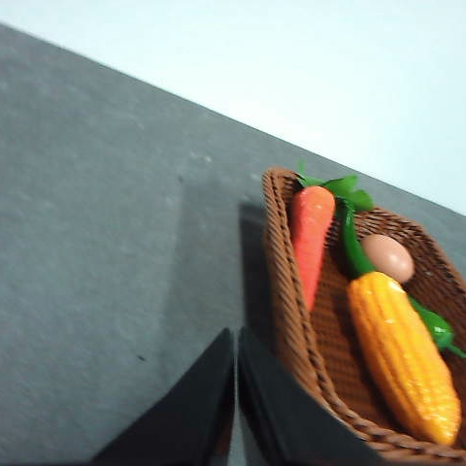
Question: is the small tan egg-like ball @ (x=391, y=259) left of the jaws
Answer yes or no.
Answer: No

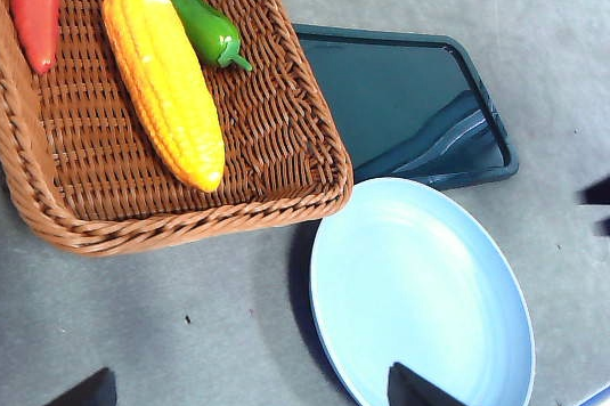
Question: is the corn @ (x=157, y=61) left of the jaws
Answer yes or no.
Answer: Yes

